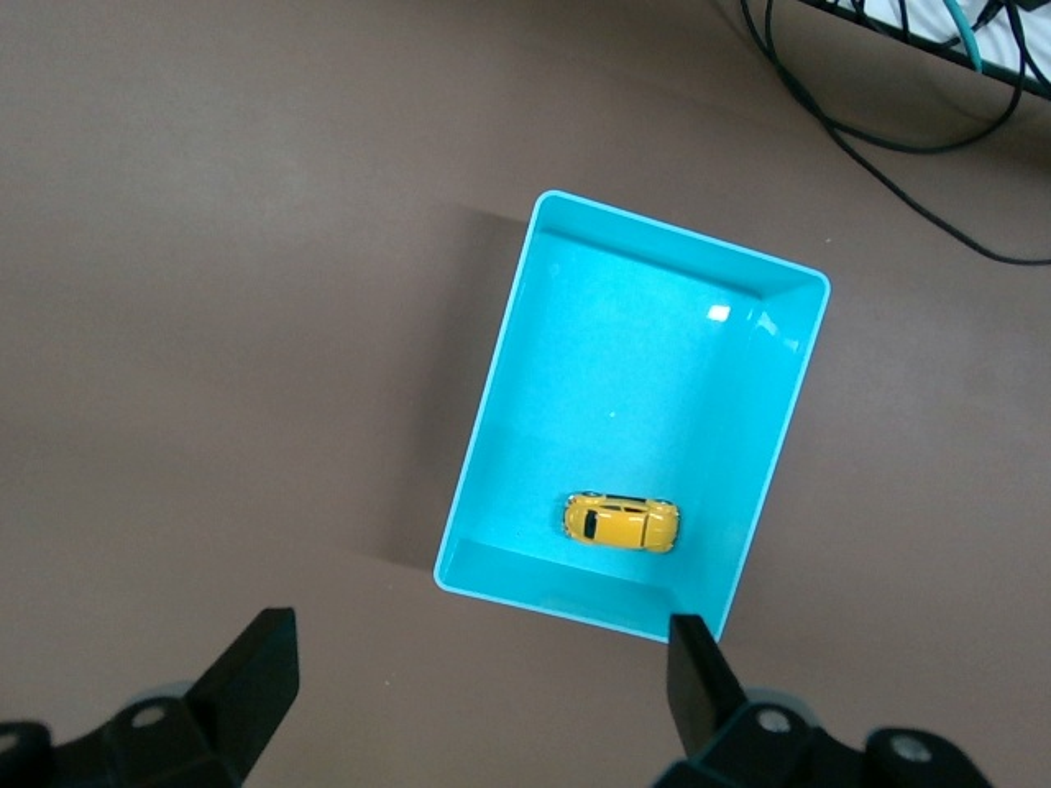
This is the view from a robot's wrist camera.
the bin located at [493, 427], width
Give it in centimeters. 25.6 centimeters
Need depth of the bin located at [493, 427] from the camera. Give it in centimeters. 58.7 centimeters
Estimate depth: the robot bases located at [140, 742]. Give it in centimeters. 9.9 centimeters
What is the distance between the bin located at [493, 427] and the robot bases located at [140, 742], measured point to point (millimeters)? 489 millimeters
